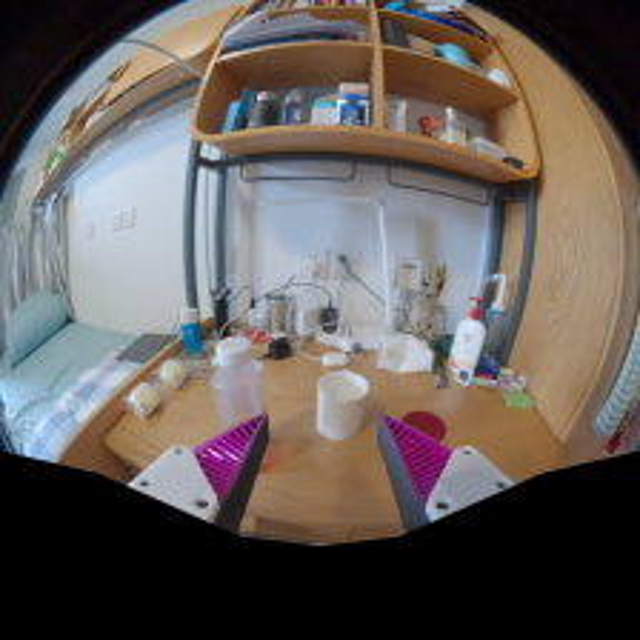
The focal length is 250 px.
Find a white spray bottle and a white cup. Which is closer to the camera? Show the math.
White spray bottle: pixel (467, 347), depth ≈ 50.7 cm
White cup: pixel (341, 404), depth ≈ 32.9 cm
Depths: 32.9 < 50.7
Answer: white cup
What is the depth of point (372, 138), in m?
0.385
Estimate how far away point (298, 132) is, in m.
0.382
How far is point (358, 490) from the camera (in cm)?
27.4
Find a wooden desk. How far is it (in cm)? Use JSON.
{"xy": [315, 487], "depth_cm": 27.8}
